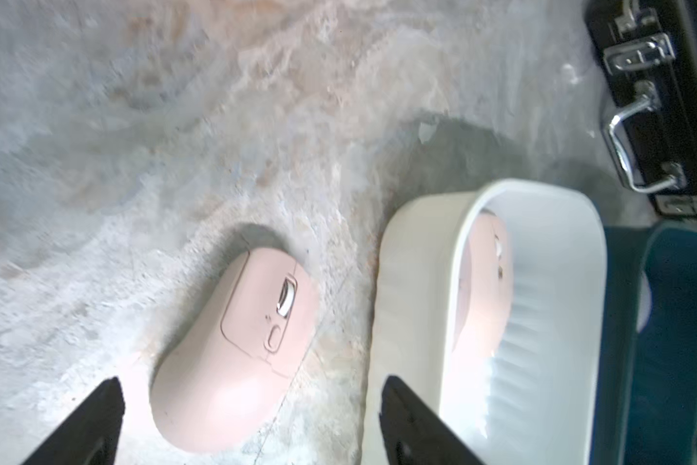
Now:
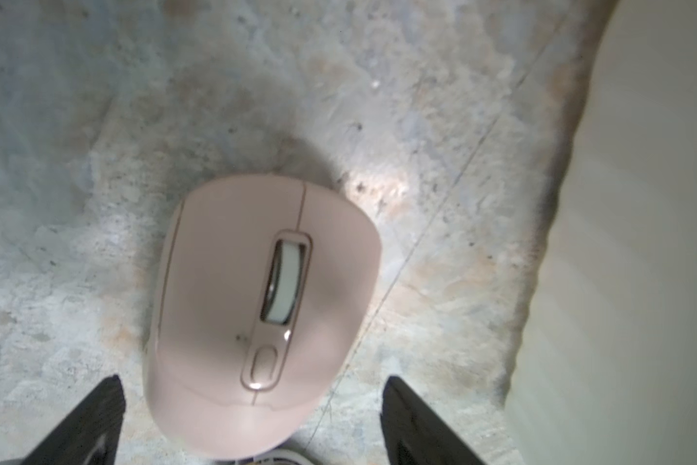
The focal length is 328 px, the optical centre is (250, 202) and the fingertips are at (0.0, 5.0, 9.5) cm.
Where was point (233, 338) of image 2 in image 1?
[264, 317]
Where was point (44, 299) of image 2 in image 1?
[118, 301]
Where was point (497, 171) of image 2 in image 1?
[352, 291]
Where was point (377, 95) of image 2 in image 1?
[315, 241]
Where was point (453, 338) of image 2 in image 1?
[332, 404]
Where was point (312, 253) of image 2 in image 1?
[296, 290]
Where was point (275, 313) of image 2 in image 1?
[281, 311]
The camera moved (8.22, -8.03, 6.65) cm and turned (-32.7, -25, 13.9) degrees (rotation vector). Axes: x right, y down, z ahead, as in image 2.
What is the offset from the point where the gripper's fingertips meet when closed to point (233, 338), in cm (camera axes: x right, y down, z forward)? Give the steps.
In image 1: (264, 317)
Lens distortion: small
Without the rotation = (264, 317) rotated by (32.7, 25, -13.9) degrees = (428, 98)
Shift in y = 98 - 338 = -240 px
Pixels from centre = 98 - 202 = -104 px
Depth = (focal length * move down - pixels from centre * move ahead) / shift = (328 * (-8.03) - (-104) * 6.65) / (-240) = (-2633.84 - (-691.6)) / (-240) = -1942.24 / (-240) = 8.1 cm
Right of the camera ~ -0.4 cm
Down from the camera ~ 3.1 cm
Offset = (right, down, depth) - fingertips = (-0.4, 3.1, 8.1) - (0.0, 5.0, 9.5) = (-0.4, -1.9, -1.4) cm
Would the fingertips close on that exact spot? no
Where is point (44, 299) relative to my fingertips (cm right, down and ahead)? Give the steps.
In image 1: (118, 301)
Lens distortion: small
Without the rotation = (118, 301) rotated by (32.7, 25, -13.9) degrees = (273, 117)
Shift in x = 273 - 44 = 229 px
Pixels from centre = 273 - 250 = 23 px
Depth = (focal length * move right - pixels from centre * move ahead) / shift = (328 * 8.22 - 23 * 6.65) / 229 = (2696.16 - 152.95) / 229 = 2543.21 / 229 = 11.1 cm
Right of the camera ~ -7.0 cm
Down from the camera ~ 3.1 cm
Offset = (right, down, depth) - fingertips = (-7.0, 3.1, 11.1) - (0.0, 5.0, 9.5) = (-7.0, -1.9, 1.6) cm
Would the fingertips close on that exact spot? no
